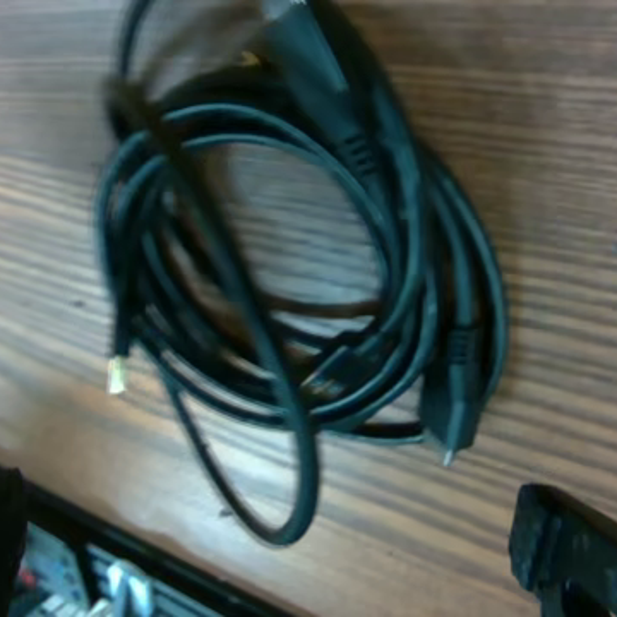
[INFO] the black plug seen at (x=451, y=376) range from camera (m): 0.162
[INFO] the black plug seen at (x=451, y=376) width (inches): 0.7
